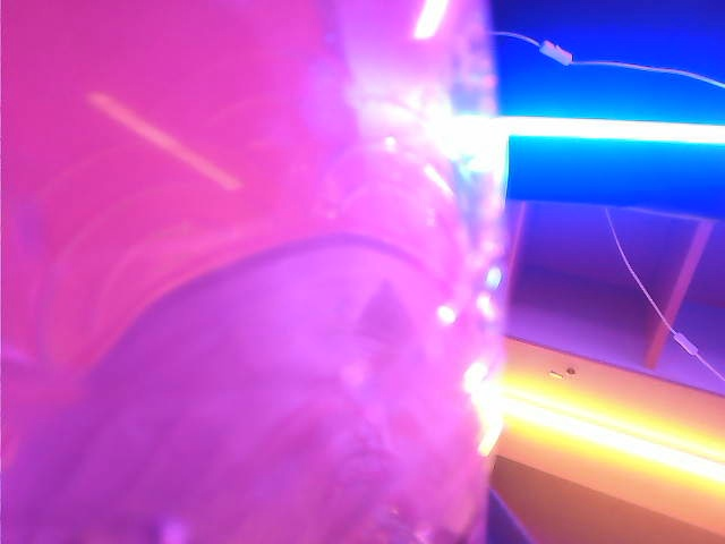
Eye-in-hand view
Q: Say the depth of the surface at 604,30.
1. 0.277 m 2. 0.517 m 3. 0.966 m
A: 3
Q: How much distance separates the camera from the surface at 615,332?
1. 1.566 m 2. 2.406 m 3. 3.698 m
A: 1
Q: How far away does the surface at 677,163 sit from the point where this was shot?
1. 1.606 m 2. 0.635 m 3. 1.010 m 4. 0.400 m
A: 3
